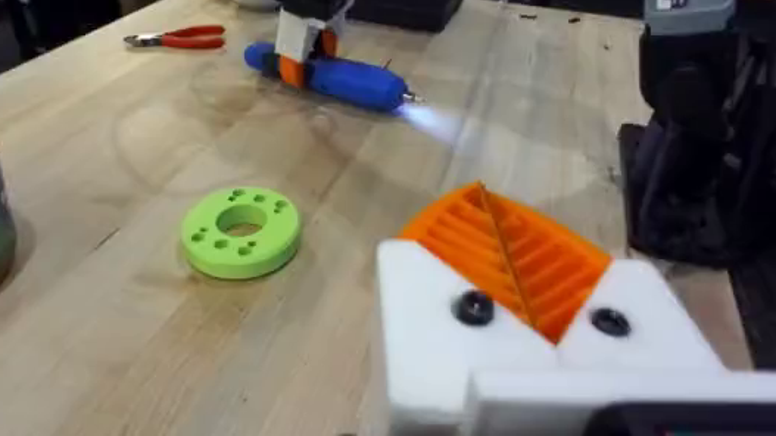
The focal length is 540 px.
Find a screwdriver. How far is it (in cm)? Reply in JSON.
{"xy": [358, 83], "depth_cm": 57.2}
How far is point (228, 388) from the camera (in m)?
0.312
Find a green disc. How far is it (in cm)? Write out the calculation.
Pixel: (240, 231)
Edge pixels: (181, 233), (299, 233)
Span in the image = 299 - 181 = 118 px
Real span ~ 8.5 cm
Distance = focal length * real span / span in the image = 540 * 8.5 / 118 = 38.9 cm
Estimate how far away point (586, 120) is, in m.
0.588
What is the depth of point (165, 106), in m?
0.587
